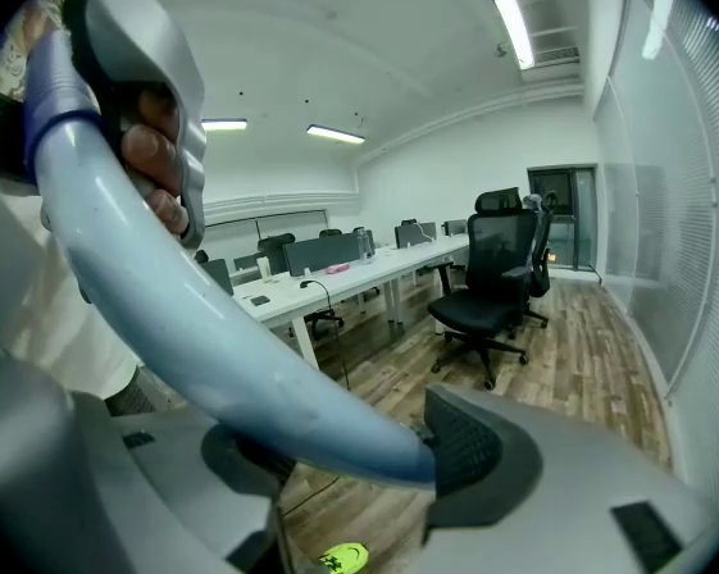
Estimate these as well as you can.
What distance separates pixel (309,326) from the camera, in metres? -> 2.47
What's the distance to pixel (524,324) from the camera position, in metres? -> 1.55
Can you tell me which is farther away, pixel (294,237) or pixel (294,192)? -> pixel (294,192)
In this photo, does pixel (499,376) lie less than 0.6 meters from the point the shot was taken from? -> no
How far apart are pixel (294,192) and pixel (249,192) in real space, point to point, in metres? -> 0.95
Does the gap between the lens and pixel (500,358) exceed 0.78 meters? -> yes
What's the depth of pixel (249,192) in this frame, in metres? -> 3.44
Tell me the distance between pixel (500,358) and pixel (499,376). Use metres. -> 0.21
